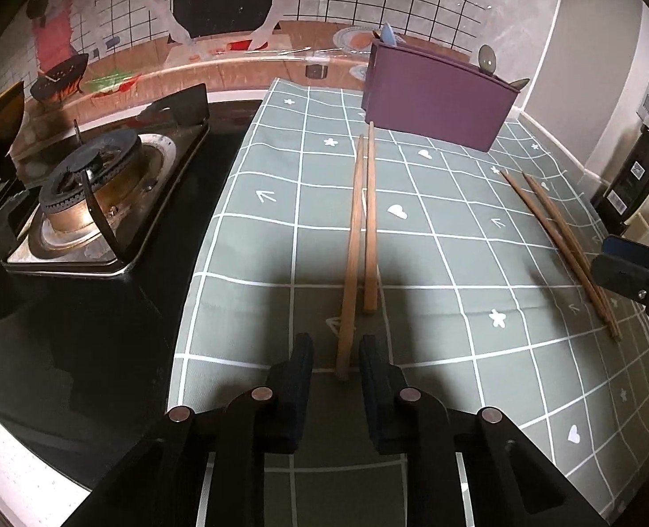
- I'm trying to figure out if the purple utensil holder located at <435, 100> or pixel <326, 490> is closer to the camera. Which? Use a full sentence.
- Between the purple utensil holder located at <435, 100> and pixel <326, 490>, the one more in the foreground is pixel <326, 490>.
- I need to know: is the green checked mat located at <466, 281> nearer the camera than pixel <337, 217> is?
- Yes
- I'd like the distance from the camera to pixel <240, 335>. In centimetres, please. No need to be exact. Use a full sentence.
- In camera coordinates, pixel <240, 335> has a depth of 12 cm.
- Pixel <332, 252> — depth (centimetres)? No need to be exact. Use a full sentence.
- In camera coordinates, pixel <332, 252> has a depth of 17 cm.
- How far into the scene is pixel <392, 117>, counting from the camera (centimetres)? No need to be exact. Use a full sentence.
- Pixel <392, 117> has a depth from the camera of 28 cm.
